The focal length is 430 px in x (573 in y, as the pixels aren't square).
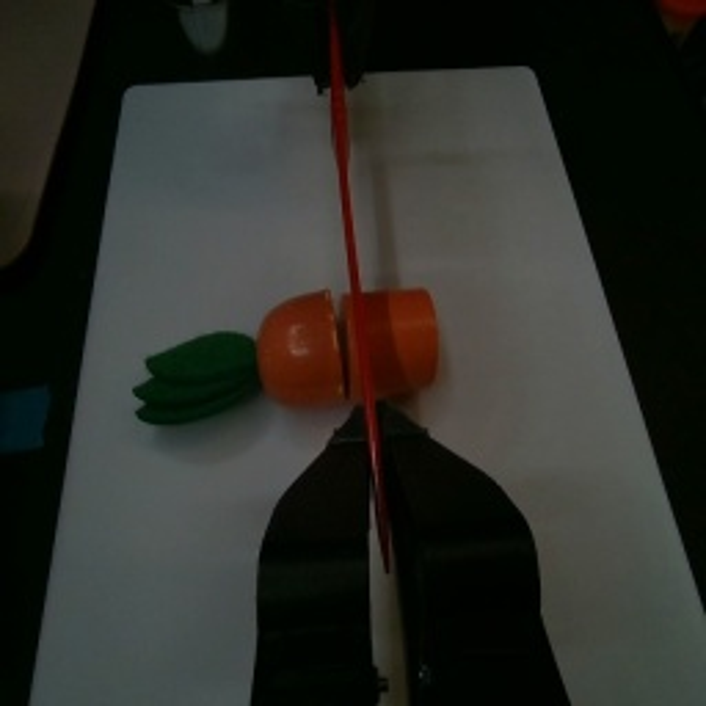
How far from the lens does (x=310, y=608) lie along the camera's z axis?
7.1 cm

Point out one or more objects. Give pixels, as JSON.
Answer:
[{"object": "carrot", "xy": [346, 343]}]

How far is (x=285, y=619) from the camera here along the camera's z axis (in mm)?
71

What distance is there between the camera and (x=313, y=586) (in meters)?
0.071
